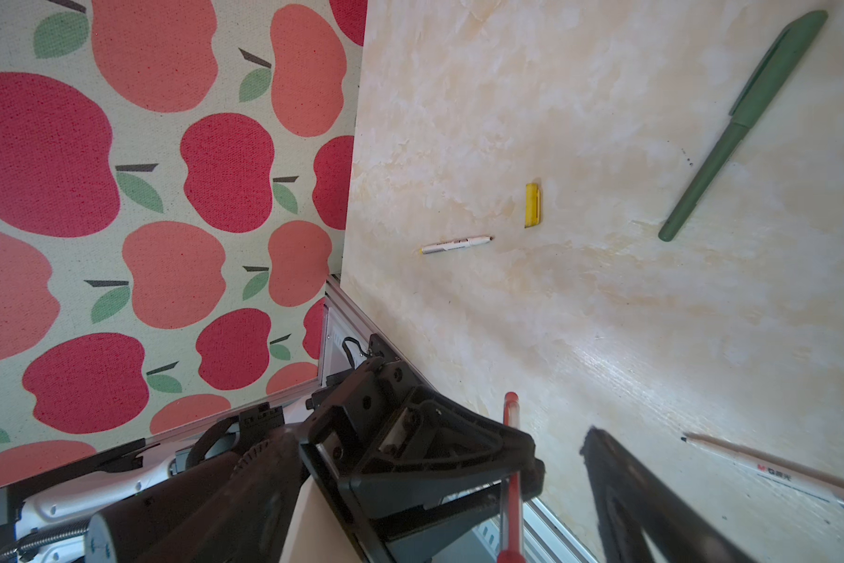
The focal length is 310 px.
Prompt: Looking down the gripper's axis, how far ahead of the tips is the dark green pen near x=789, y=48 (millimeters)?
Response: 162 millimeters

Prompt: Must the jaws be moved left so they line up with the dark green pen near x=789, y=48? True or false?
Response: false

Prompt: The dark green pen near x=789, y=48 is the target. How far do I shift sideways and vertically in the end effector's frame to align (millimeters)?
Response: right 207 millimeters; up 115 millimeters

